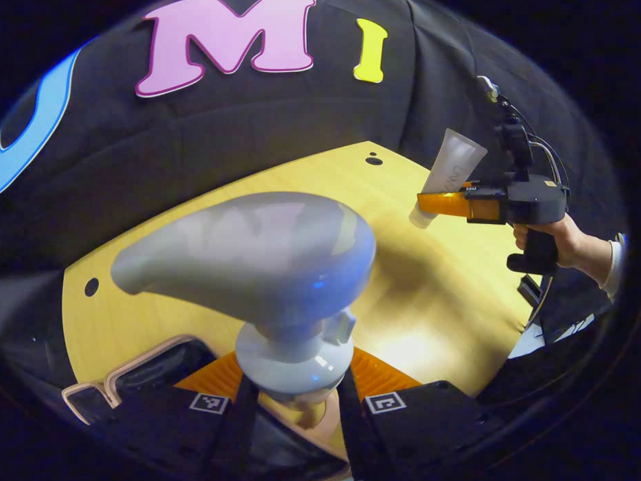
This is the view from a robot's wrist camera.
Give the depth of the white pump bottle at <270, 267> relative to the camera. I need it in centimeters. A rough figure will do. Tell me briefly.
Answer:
Around 4 cm.
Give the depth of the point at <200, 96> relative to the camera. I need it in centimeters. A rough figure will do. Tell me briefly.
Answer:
Around 26 cm.
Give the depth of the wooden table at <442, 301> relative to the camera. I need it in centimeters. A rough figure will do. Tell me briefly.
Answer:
Around 31 cm.
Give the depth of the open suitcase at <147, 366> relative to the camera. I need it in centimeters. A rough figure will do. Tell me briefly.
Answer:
Around 17 cm.
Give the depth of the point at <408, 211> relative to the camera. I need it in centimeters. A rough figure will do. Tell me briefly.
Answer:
Around 46 cm.
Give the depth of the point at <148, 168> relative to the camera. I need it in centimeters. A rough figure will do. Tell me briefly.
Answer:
Around 30 cm.
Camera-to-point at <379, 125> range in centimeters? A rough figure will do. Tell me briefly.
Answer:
Depth: 66 cm.
